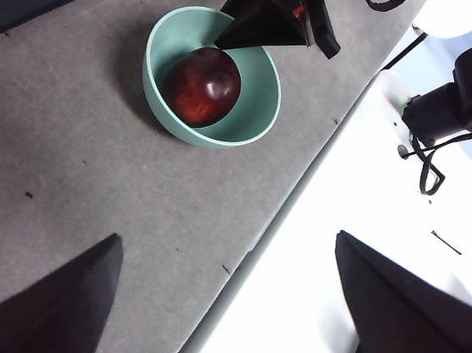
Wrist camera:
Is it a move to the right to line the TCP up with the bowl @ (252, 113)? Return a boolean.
true

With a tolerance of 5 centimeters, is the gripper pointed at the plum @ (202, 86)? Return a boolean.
true

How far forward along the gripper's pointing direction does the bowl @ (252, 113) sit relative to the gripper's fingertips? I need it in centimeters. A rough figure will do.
23 centimeters

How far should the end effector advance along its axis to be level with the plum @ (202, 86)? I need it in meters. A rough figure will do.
0.19 meters

